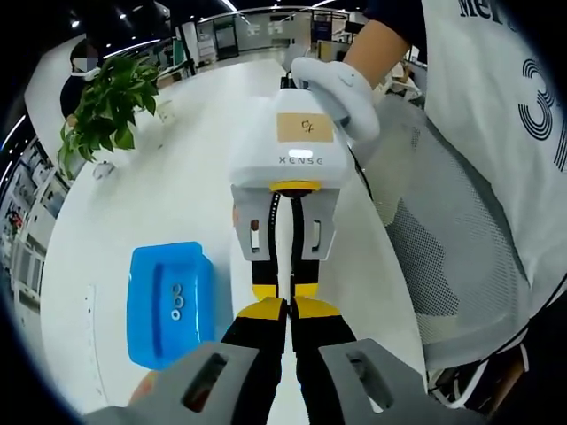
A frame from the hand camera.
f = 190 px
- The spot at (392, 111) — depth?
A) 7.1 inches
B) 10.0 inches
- B
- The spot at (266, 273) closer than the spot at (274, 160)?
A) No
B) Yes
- A
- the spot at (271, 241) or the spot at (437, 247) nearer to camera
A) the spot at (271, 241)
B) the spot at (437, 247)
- A
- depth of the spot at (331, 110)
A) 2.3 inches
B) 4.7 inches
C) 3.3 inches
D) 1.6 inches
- C
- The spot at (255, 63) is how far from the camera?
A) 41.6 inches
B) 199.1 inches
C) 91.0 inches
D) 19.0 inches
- A
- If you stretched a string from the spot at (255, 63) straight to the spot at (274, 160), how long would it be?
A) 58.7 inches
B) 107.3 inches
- A
